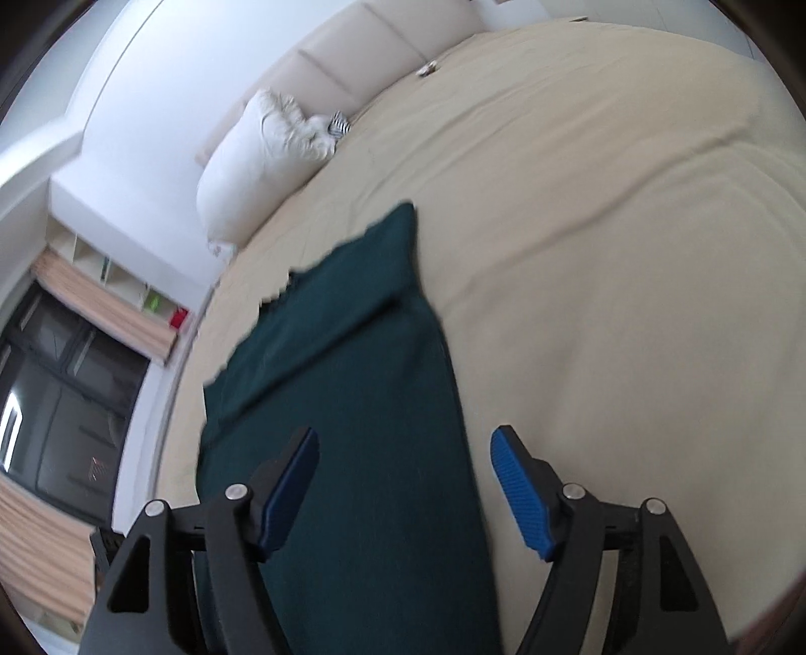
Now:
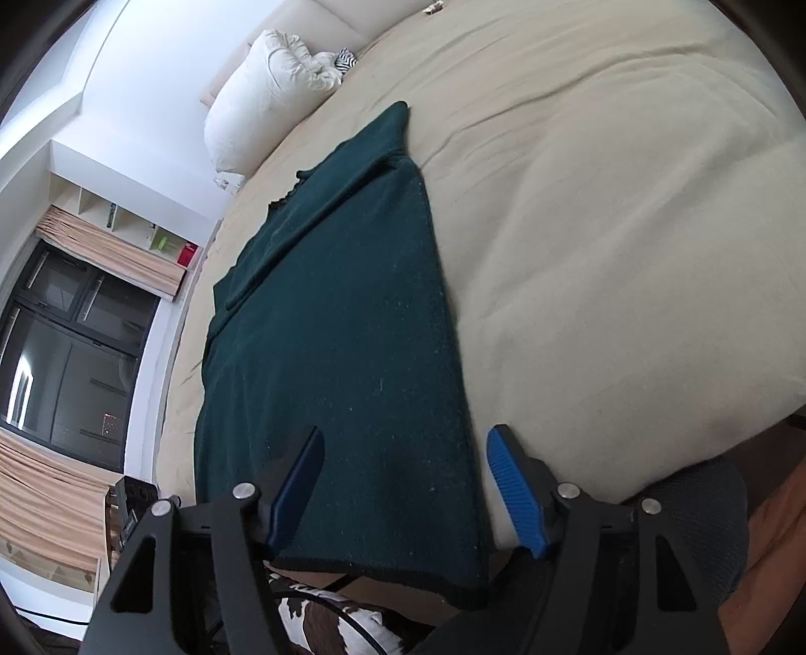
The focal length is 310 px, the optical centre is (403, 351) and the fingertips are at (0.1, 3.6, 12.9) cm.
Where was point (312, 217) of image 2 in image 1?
[310, 350]
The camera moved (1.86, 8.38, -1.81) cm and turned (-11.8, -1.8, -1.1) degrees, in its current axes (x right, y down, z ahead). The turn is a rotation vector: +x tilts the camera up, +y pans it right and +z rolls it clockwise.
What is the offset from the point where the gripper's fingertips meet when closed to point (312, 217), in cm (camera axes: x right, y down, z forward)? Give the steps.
Same point in image 1: (310, 350)
Lens distortion: too large to triangulate
Estimated depth ≈ 30.2 cm
Right of the camera ≈ -9.9 cm
Down from the camera ≈ -14.4 cm
Offset = (right, down, depth) - fingertips = (-9.9, -14.4, 30.2) - (0.1, 3.6, 12.9) = (-10.0, -18.0, 17.3) cm
Would closing now pinch that exact spot? no
